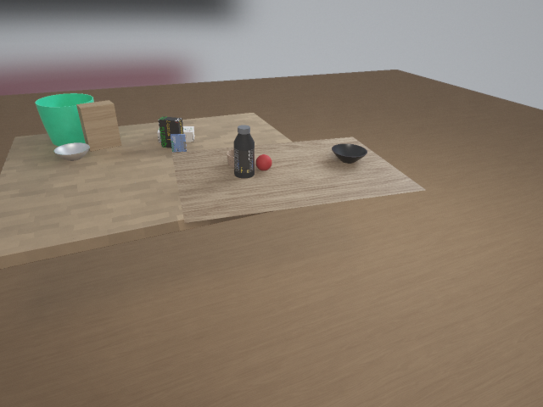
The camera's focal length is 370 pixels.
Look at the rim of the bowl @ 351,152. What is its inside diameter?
roughly 9.2 cm
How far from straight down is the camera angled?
roughly 60°
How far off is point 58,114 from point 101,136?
roughly 12.1 cm
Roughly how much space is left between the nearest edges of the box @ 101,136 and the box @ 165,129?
roughly 11.9 cm
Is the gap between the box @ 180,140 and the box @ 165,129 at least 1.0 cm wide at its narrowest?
yes
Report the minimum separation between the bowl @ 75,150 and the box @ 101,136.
roughly 1.0 cm
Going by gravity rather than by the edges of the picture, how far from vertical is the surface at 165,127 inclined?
roughly 0°
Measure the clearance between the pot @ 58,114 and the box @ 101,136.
roughly 1.1 cm
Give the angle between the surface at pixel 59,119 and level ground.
roughly 86°
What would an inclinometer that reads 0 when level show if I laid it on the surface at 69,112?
roughly 88°
